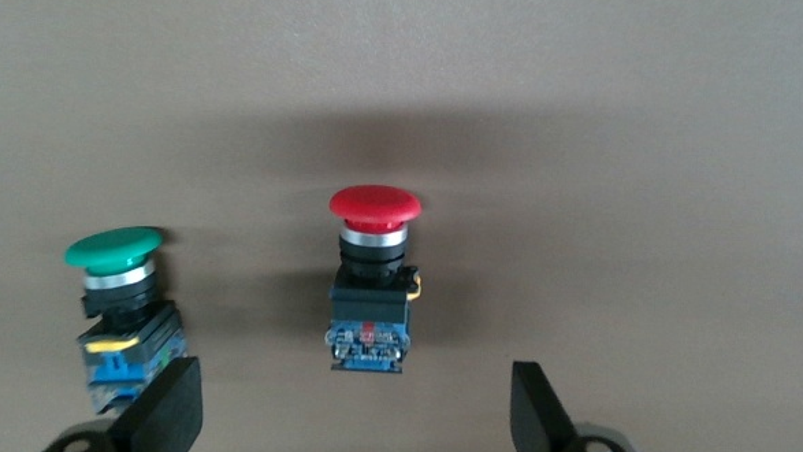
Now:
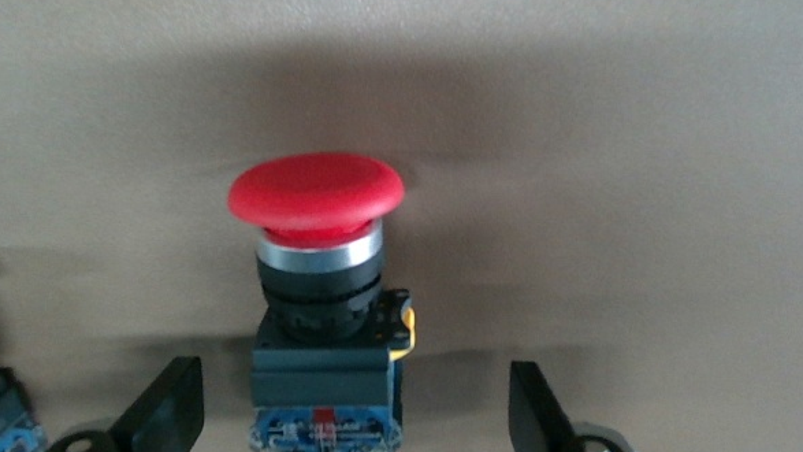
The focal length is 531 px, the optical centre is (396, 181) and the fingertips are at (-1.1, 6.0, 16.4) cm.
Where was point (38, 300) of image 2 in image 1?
[199, 259]
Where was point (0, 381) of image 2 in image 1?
[169, 308]
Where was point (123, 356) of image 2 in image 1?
[246, 297]
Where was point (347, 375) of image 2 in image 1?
[383, 305]
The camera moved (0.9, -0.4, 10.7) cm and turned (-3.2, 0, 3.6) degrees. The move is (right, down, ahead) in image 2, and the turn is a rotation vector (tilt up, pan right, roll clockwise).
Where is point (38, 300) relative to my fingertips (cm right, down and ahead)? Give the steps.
In image 1: (199, 259)
Lens distortion: small
Corrected for the turn = (199, 259) rotated by (3.2, 0, -3.6) degrees = (205, 241)
Parallax in x = 205 - 38 = 167 px
Pixels from centre = 205 - 396 = -191 px
Depth = (focal length * move right - pixels from centre * move ahead) / parallax = (531 * 0.9 - (-191) * 10.7) / 167 = (477.9 - (-2043.7)) / 167 = 2521.6 / 167 = 15.1 cm
Right of the camera = (x - centre x) * depth / focal length = (38 - 396) * 15.1 / 531 = -10.2 cm
Down from the camera = (y - centre y) * depth / focal length = (300 - 181) * 15.1 / 531 = 3.4 cm
Offset = (right, down, depth) - fingertips = (-10.2, 3.4, 15.1) - (-1.1, 6.0, 16.4) = (-9.1, -2.6, -1.3) cm
Between the fingers? no
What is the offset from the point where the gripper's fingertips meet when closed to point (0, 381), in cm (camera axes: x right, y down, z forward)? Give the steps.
In image 1: (169, 308)
Lens distortion: small
Corrected for the turn = (169, 308) rotated by (3.2, 0, -3.6) degrees = (179, 291)
Parallax in x = 179 - 0 = 179 px
Pixels from centre = 179 - 396 = -217 px
Depth = (focal length * move right - pixels from centre * move ahead) / parallax = (531 * 0.9 - (-217) * 10.7) / 179 = (477.9 - (-2321.9)) / 179 = 2799.8 / 179 = 15.6 cm
Right of the camera ≈ -11.8 cm
Down from the camera ≈ 5.9 cm
Offset = (right, down, depth) - fingertips = (-11.8, 5.9, 15.6) - (-1.1, 6.0, 16.4) = (-10.7, -0.1, -0.8) cm
Between the fingers? no
